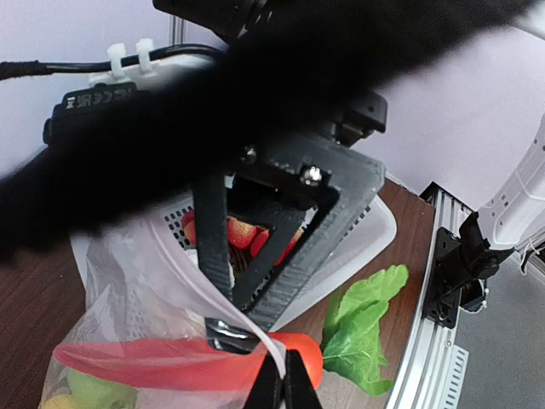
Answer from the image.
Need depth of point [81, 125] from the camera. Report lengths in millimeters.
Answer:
98
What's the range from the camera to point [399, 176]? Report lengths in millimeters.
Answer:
615
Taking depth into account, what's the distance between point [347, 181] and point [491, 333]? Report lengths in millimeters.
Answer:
533
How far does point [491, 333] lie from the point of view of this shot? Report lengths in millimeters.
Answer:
397
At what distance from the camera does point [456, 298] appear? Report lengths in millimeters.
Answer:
413
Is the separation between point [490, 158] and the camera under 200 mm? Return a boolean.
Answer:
False
